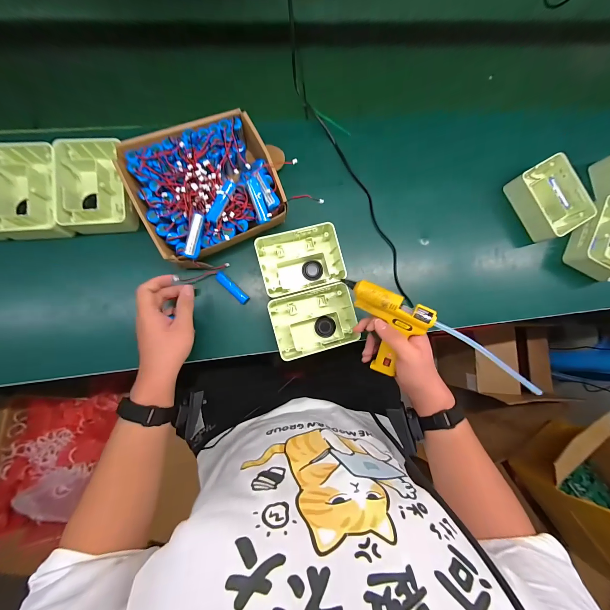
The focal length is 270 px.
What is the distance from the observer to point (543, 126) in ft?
2.027

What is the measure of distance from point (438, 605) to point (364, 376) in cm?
40.6

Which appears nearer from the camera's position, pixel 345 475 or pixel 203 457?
pixel 345 475

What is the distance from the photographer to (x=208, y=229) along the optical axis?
0.420 m

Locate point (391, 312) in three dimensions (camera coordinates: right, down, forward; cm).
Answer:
(12.3, 1.0, 38.5)

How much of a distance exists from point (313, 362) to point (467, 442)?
0.319 meters

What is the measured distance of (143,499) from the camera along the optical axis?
370 mm

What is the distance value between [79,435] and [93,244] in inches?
21.96

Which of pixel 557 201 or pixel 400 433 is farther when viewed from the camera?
pixel 557 201

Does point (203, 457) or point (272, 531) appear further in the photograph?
point (203, 457)

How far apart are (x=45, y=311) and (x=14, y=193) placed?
14.20 inches

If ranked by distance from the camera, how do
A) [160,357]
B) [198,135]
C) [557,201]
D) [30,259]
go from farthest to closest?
[30,259]
[557,201]
[198,135]
[160,357]

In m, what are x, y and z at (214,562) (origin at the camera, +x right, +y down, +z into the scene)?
(-0.073, 0.208, 0.218)

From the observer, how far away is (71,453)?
760mm

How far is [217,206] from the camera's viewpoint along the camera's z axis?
404 mm

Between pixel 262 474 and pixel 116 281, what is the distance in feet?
2.752

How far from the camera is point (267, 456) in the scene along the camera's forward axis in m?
0.367

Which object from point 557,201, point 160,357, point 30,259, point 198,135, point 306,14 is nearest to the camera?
point 160,357

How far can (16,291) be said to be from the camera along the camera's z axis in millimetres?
632

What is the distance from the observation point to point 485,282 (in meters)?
0.787

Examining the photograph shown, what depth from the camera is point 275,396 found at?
0.586 metres

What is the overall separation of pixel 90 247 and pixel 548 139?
47.39 inches

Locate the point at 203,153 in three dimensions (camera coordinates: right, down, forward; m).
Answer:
(-0.161, -0.241, 0.430)
